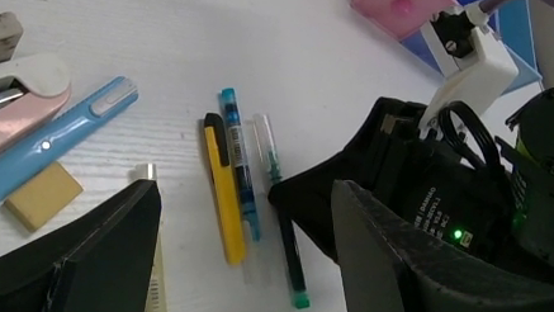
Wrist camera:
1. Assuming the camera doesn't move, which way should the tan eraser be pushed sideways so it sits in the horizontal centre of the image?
right
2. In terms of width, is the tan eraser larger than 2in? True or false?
false
